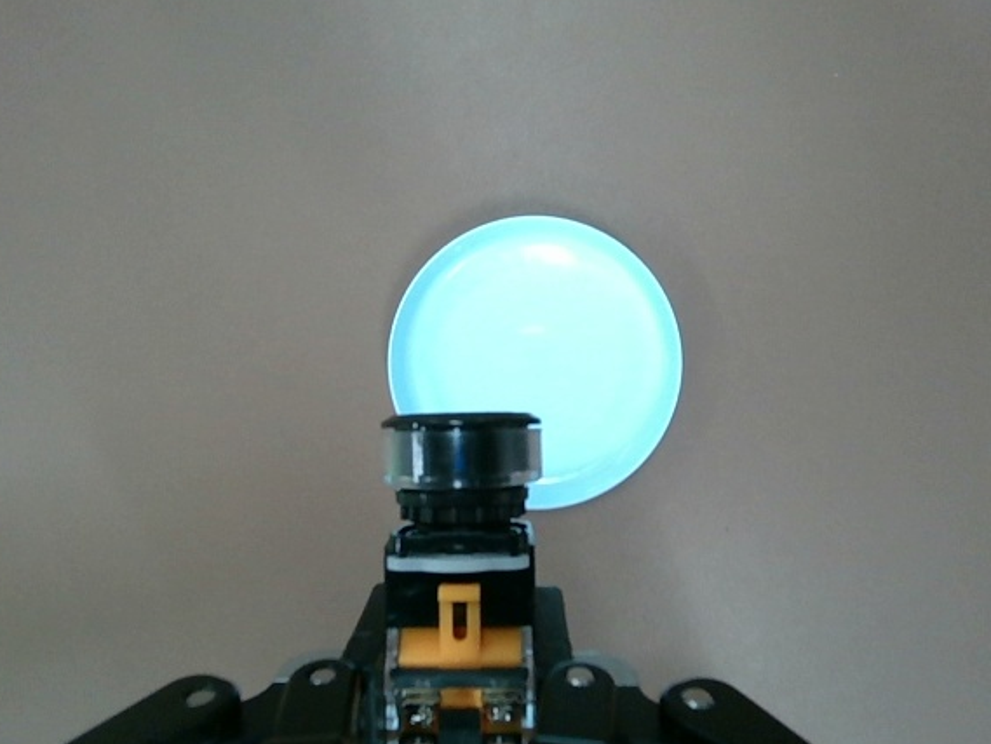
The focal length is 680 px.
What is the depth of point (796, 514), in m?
0.448
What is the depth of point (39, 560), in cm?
47.7
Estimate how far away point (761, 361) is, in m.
0.436
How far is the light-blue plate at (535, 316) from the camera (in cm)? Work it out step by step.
Actual size: about 18.4 cm
Opposite edges: (425, 266), (661, 436)
Size in pixels = sqrt((661 - 425)^2 + (436 - 266)^2) = 291 px
Distance from the camera = focal length * actual size / size in pixels = 680 * 18.4 / 291 = 43.0 cm
